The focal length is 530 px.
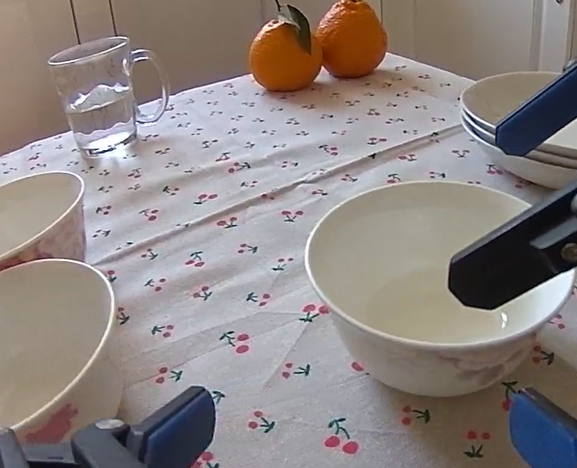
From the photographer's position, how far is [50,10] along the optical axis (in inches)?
40.26

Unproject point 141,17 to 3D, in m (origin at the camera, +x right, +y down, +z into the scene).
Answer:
(-0.355, -0.505, 1.140)

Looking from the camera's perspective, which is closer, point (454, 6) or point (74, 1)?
point (74, 1)

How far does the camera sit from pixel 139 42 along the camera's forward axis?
3.826 ft

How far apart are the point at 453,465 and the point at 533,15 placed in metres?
1.101

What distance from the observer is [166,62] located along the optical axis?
122.3 cm

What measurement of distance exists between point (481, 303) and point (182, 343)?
0.544 feet

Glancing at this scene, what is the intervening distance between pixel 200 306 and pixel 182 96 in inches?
14.84

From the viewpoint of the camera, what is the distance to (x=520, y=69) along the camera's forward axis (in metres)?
1.101

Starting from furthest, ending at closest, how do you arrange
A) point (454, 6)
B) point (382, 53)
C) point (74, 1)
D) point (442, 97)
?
point (454, 6)
point (74, 1)
point (382, 53)
point (442, 97)

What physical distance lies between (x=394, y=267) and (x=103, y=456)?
187 mm

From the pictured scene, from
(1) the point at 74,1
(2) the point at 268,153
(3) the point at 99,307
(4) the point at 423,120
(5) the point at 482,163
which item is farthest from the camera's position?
(1) the point at 74,1

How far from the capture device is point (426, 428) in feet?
0.653

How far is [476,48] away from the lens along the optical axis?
120.1 cm

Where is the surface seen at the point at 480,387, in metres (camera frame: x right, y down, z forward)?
(0.075, 0.061, 0.194)

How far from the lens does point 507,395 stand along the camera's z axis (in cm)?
20.5

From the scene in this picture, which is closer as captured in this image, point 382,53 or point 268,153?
point 268,153

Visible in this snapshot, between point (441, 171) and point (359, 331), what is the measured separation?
233 mm

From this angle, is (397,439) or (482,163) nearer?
(397,439)

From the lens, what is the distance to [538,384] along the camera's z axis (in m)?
0.206

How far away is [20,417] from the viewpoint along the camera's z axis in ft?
0.727

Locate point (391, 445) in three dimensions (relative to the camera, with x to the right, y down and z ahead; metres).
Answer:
(0.039, 0.084, 0.195)

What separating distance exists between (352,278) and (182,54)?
3.726 feet
